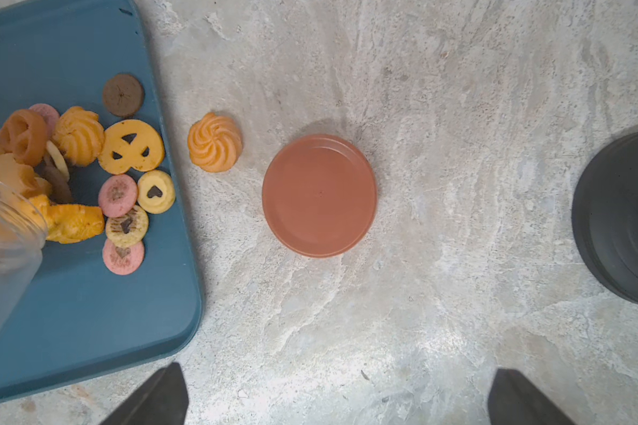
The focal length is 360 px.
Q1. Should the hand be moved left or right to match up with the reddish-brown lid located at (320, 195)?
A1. left

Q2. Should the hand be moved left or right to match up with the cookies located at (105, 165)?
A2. left

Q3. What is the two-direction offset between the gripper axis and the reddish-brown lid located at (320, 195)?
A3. left 1.3 cm and down 3.6 cm

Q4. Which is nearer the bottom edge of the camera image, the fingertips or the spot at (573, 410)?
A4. the spot at (573, 410)

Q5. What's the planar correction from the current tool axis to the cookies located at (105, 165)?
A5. left 17.3 cm and down 2.4 cm

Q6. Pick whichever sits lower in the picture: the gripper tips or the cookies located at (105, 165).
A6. the gripper tips

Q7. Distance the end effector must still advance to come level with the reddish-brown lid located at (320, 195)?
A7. 16.1 cm

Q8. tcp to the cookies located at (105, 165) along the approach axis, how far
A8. 18.1 cm

